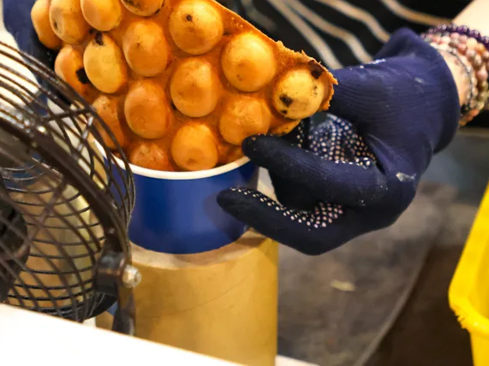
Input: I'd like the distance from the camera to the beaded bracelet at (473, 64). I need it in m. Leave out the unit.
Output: 0.651
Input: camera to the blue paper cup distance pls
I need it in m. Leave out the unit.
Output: 0.594
